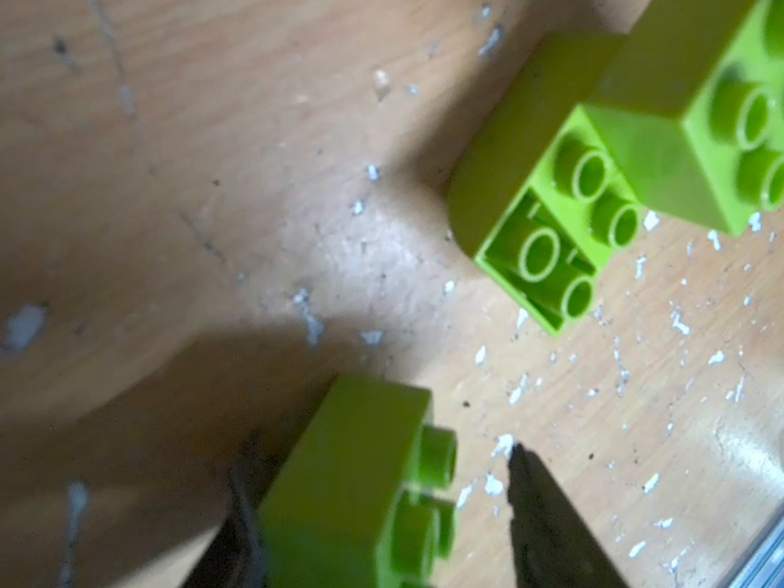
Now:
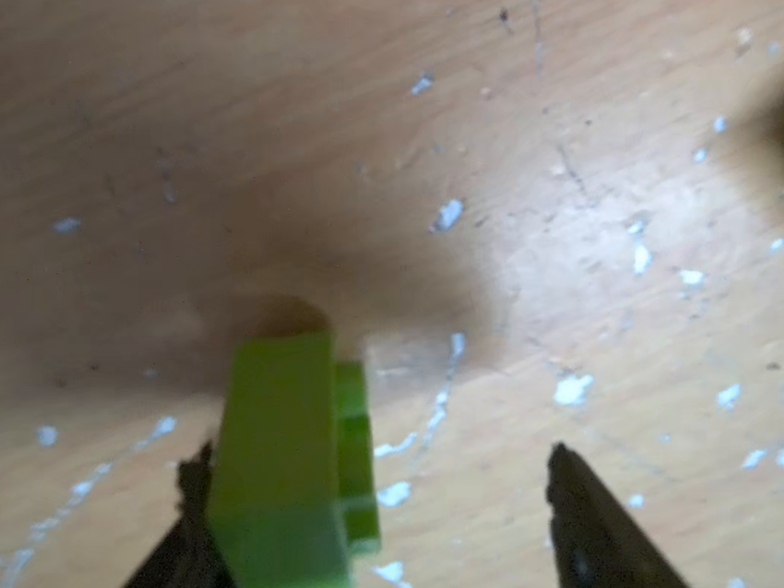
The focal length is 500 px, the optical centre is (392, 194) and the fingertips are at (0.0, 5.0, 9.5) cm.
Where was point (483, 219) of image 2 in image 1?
[87, 321]
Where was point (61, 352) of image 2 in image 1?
out of view
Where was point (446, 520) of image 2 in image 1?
out of view
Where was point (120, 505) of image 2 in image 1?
out of view
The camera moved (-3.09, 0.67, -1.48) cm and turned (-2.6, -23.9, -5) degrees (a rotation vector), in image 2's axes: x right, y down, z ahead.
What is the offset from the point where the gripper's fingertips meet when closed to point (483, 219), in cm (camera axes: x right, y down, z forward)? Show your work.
Same point in image 1: (87, 321)
Lens distortion: small
Corrected for the turn = (87, 321) rotated by (2.6, 23.9, 5) degrees = (320, 266)
Disparity in x = 320 - 483 = -163 px
Pixels from centre = 320 - 392 = -72 px
Depth = (focal length * move right - pixels from centre * move ahead) / disparity = (500 * (-3.09) - (-72) * (-1.48)) / (-163) = (-1545 - 106.56) / (-163) = -1651.56 / (-163) = 10.1 cm
Right of the camera = (x - centre x) * depth / focal length = (483 - 392) * 10.1 / 500 = 1.8 cm
Down from the camera = (y - centre y) * depth / focal length = (219 - 194) * 10.1 / 500 = 0.5 cm
From the fingertips = (right, down, depth) - fingertips = (1.8, 0.5, 10.1) - (0.0, 5.0, 9.5) = (1.8, -4.5, 0.6) cm
If I closed now, would that point be between the fingertips? no
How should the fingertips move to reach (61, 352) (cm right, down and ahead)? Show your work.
Same point in image 1: out of view, so can't triangulate
Depth ≈ 10.2 cm
Right of the camera ≈ -6.8 cm
Down from the camera ≈ 3.0 cm
From the fingertips = (right, down, depth) - fingertips = (-6.8, 3.0, 10.2) - (0.0, 5.0, 9.5) = (-6.8, -2.0, 0.7) cm
If I closed now, would that point be between the fingertips? no
